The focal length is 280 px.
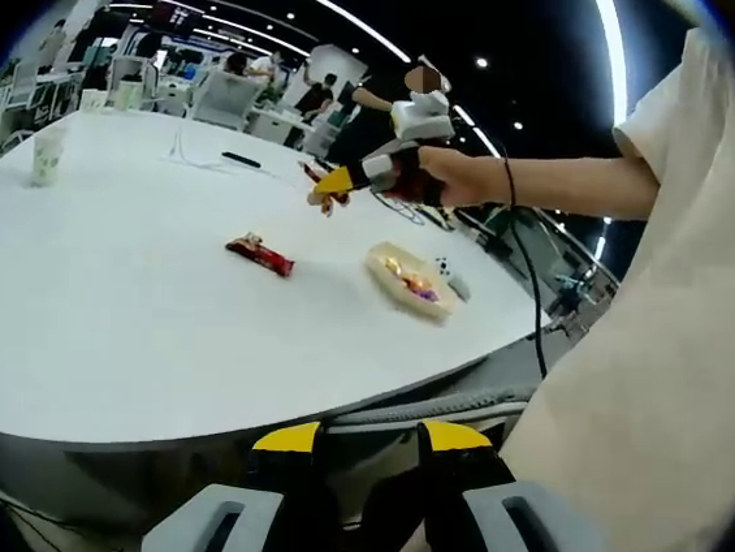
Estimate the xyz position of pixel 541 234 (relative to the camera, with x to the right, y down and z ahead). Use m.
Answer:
(3.421, -0.862, 4.620)

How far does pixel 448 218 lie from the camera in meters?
1.873

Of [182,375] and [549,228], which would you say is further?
[549,228]

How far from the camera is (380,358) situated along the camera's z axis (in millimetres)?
331

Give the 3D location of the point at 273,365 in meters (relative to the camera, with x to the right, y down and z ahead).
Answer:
(-0.088, 0.082, 0.239)

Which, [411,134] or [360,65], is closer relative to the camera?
[411,134]

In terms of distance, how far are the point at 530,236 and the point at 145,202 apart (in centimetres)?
571.1

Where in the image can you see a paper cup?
(47, 158)

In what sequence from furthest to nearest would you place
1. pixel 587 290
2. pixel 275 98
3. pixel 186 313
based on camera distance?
pixel 587 290 > pixel 275 98 > pixel 186 313

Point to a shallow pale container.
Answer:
(409, 284)

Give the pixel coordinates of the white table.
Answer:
(113,314)

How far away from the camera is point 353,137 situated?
1.590 metres

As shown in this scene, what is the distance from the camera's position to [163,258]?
255 millimetres

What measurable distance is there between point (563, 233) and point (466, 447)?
5.865 metres

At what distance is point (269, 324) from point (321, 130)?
10.284 feet

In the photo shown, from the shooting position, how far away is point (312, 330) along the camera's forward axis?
30.9 cm

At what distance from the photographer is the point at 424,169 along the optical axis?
313 millimetres

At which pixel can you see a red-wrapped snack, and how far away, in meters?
[259,253], 0.350 meters

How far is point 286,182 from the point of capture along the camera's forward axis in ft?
2.316

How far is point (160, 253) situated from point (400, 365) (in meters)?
0.331

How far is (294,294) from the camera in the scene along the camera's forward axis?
0.343 metres
